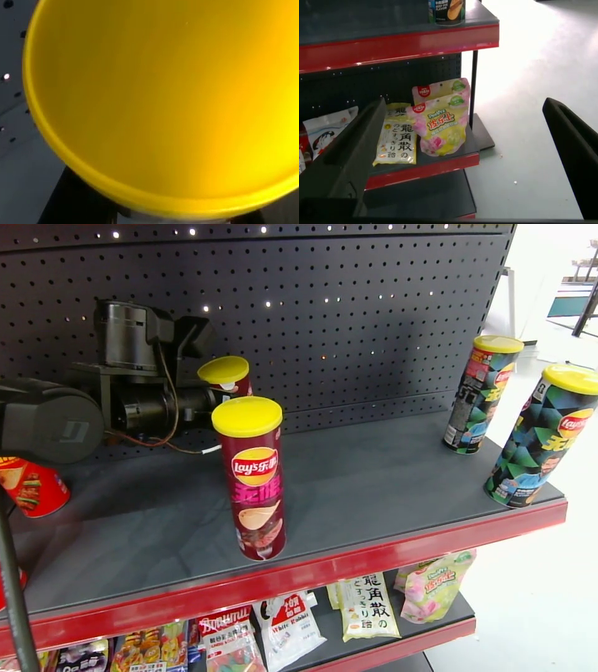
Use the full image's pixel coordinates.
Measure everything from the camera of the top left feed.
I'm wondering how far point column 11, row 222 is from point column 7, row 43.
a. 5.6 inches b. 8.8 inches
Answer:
a.
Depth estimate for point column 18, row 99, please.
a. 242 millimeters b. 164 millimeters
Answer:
a.
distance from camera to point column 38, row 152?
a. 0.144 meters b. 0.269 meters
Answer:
b.
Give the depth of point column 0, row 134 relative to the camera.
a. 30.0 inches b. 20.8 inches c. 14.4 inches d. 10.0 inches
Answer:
d.
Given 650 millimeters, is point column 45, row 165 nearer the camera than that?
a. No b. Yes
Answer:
b.
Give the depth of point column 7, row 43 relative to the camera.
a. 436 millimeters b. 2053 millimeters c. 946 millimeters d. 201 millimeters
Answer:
d.
